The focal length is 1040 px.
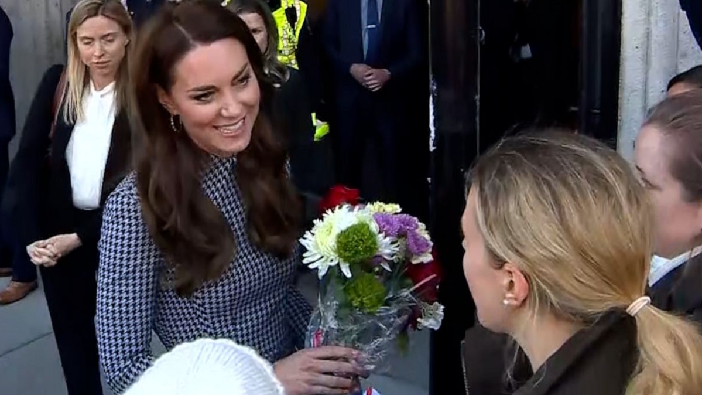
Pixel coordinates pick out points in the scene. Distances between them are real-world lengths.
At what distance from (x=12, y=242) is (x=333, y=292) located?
13.8 feet

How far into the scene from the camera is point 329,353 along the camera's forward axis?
1.99 metres

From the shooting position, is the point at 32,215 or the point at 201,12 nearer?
the point at 201,12

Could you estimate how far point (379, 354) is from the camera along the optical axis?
6.71 feet

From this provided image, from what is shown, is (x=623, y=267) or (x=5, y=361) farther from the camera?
(x=5, y=361)

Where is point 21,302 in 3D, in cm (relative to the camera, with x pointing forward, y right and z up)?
(573, -182, -58)

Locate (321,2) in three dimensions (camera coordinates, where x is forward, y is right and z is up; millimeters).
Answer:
(7748, -222, 1455)

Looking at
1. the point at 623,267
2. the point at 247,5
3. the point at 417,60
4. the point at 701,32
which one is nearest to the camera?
the point at 623,267

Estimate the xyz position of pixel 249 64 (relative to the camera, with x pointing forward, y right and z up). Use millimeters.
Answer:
(2252, -221, 287)

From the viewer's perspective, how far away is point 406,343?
2.16m

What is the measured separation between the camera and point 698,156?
1.97 m

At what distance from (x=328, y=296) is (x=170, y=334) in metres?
0.39

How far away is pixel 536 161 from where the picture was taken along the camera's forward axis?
156 cm

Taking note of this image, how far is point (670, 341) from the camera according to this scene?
1.50 meters

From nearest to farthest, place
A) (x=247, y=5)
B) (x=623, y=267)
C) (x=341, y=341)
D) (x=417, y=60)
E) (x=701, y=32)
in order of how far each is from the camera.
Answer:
(x=623, y=267), (x=341, y=341), (x=701, y=32), (x=247, y=5), (x=417, y=60)

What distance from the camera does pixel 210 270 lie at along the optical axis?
7.08ft

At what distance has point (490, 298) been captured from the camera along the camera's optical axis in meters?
1.58

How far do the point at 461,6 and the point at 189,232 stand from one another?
77cm

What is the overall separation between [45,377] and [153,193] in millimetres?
3042

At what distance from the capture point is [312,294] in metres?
4.85

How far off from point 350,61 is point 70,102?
2.74 metres

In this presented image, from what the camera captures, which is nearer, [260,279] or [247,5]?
[260,279]

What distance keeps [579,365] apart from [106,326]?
1055mm
